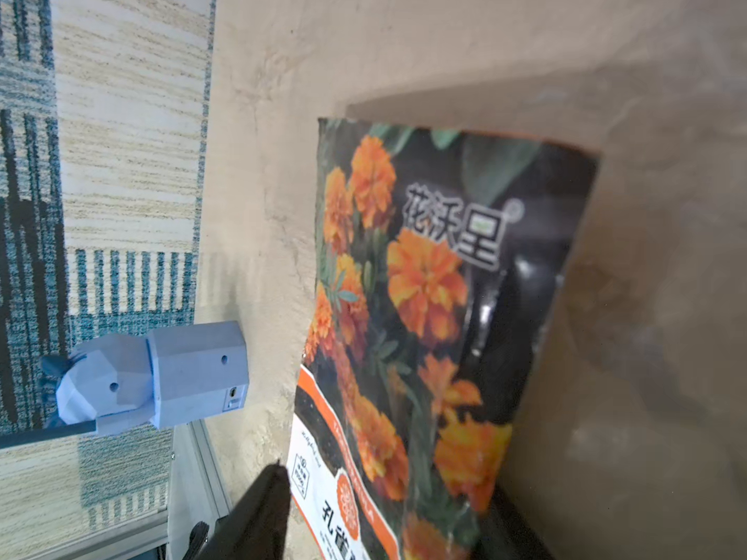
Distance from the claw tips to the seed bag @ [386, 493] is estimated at 0.5 centimeters.
